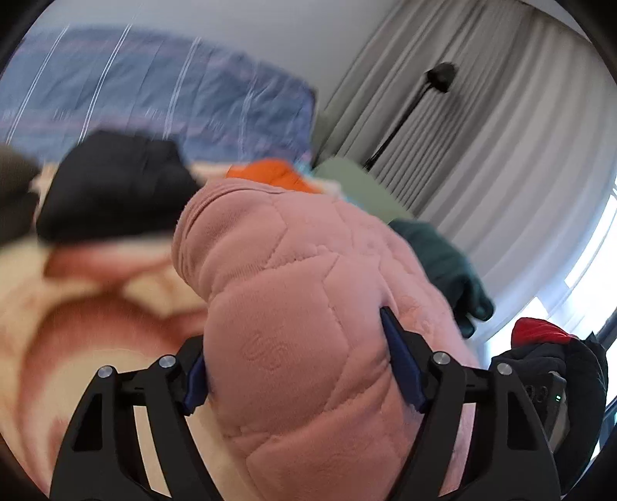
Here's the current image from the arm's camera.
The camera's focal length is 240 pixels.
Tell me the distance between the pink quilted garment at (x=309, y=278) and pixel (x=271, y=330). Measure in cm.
2.5 centimetres

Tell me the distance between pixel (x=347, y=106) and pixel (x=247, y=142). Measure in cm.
82.1 centimetres

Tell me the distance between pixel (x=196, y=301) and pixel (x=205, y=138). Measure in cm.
74.6 centimetres

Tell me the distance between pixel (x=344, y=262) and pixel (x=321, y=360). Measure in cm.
4.4 centimetres

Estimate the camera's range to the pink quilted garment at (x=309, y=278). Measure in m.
0.093 metres

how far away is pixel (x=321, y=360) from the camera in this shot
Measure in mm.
79 millimetres

